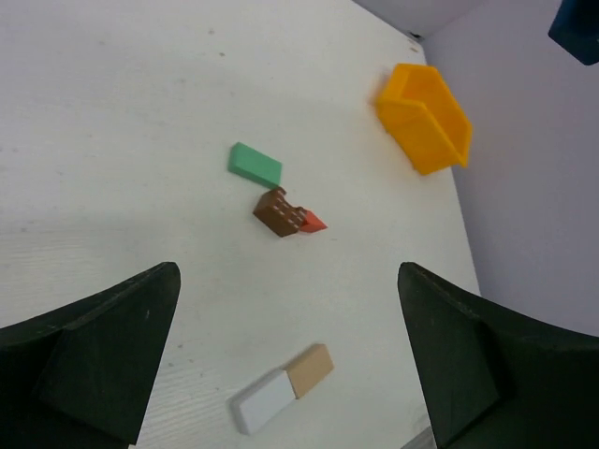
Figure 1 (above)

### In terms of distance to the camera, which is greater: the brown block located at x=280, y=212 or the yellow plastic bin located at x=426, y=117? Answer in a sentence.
Between the brown block located at x=280, y=212 and the yellow plastic bin located at x=426, y=117, the greater distance from the camera belongs to the yellow plastic bin.

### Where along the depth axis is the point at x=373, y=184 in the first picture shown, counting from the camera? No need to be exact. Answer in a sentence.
The estimated depth of the point at x=373, y=184 in the first picture shown from the camera is 57cm.

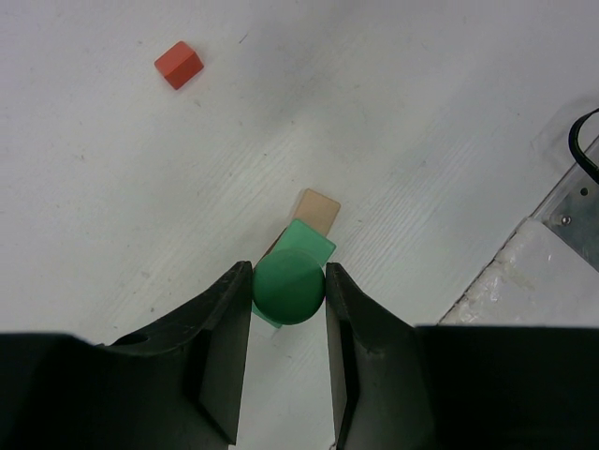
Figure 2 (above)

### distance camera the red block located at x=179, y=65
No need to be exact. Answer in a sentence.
The camera is separated from the red block located at x=179, y=65 by 27cm.

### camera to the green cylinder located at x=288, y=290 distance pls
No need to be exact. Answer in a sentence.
Seen from the camera, the green cylinder located at x=288, y=290 lies at a depth of 14cm.

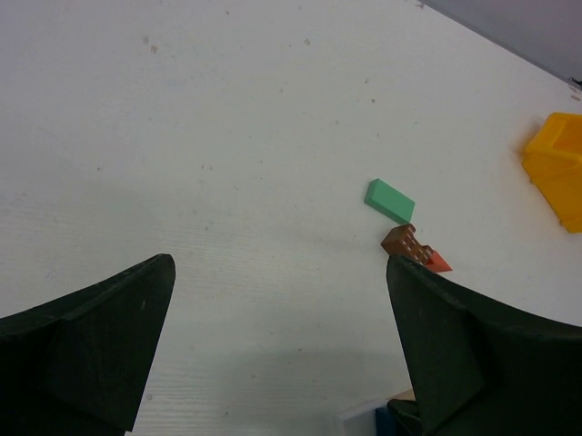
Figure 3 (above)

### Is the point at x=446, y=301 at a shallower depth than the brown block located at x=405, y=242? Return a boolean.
true

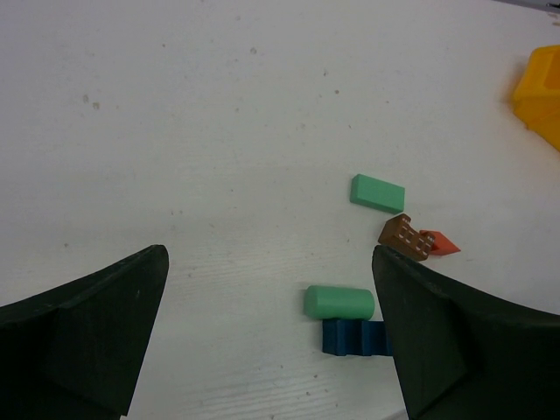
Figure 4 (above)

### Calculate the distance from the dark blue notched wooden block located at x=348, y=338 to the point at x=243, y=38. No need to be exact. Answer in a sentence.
A string stretched from the dark blue notched wooden block located at x=348, y=338 to the point at x=243, y=38 would measure 34cm.

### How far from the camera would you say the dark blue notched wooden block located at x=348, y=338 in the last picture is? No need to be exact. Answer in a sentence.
From the lens, the dark blue notched wooden block located at x=348, y=338 in the last picture is about 30cm away.

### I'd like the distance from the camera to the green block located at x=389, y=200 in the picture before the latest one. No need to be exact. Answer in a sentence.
The z-distance from the camera to the green block located at x=389, y=200 in the picture before the latest one is 41cm.

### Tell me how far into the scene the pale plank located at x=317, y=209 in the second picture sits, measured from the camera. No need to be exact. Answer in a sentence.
From where the picture was taken, the pale plank located at x=317, y=209 in the second picture is about 29cm away.

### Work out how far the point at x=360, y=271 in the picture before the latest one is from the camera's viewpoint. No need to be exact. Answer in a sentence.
The point at x=360, y=271 in the picture before the latest one sits 39cm from the camera.

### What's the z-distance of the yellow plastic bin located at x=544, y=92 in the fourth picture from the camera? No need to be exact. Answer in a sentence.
Relative to the camera, the yellow plastic bin located at x=544, y=92 in the fourth picture sits at a depth of 46cm.

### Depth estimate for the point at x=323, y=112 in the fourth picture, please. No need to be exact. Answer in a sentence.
The point at x=323, y=112 in the fourth picture has a depth from the camera of 39cm.

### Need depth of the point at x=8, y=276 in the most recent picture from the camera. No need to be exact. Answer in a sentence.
The point at x=8, y=276 in the most recent picture appears at a camera distance of 25cm.

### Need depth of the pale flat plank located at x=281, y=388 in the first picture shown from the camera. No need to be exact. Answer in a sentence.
From the lens, the pale flat plank located at x=281, y=388 in the first picture shown is about 36cm away.

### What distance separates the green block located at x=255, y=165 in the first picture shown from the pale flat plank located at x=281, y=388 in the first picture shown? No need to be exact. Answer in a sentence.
A straight line from the green block located at x=255, y=165 in the first picture shown to the pale flat plank located at x=281, y=388 in the first picture shown would be 23cm long.

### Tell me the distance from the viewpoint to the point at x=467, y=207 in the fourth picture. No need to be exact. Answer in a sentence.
Seen from the camera, the point at x=467, y=207 in the fourth picture lies at a depth of 43cm.

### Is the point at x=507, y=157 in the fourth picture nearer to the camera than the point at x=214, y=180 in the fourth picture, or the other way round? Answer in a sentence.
In the depth comparison of the point at x=214, y=180 in the fourth picture and the point at x=507, y=157 in the fourth picture, the closer one is the point at x=214, y=180 in the fourth picture.

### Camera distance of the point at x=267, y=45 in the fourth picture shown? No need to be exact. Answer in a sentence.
The point at x=267, y=45 in the fourth picture shown lies at roughly 39cm from the camera.

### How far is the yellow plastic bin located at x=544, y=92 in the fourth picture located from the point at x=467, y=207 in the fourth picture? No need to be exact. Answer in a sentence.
The distance separating the yellow plastic bin located at x=544, y=92 in the fourth picture and the point at x=467, y=207 in the fourth picture is roughly 20cm.

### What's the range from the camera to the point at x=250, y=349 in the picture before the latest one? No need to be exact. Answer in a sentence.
The camera sees the point at x=250, y=349 in the picture before the latest one at a depth of 32cm.

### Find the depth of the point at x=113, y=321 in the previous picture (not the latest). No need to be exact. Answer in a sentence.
The point at x=113, y=321 in the previous picture (not the latest) is at a depth of 10cm.

